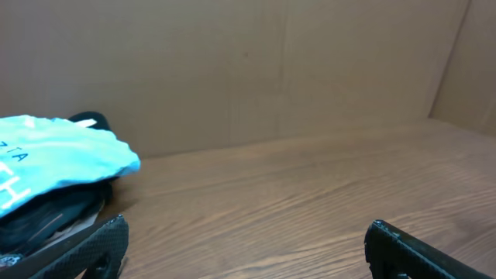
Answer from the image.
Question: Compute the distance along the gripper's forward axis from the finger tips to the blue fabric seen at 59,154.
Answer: approx. 0.242 m

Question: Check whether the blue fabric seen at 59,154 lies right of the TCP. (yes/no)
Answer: no

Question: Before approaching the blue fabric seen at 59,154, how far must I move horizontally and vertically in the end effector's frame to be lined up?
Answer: 0.273 m to the left and 0.105 m down

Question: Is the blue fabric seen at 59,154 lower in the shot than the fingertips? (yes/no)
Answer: no

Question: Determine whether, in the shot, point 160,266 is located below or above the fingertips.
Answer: below

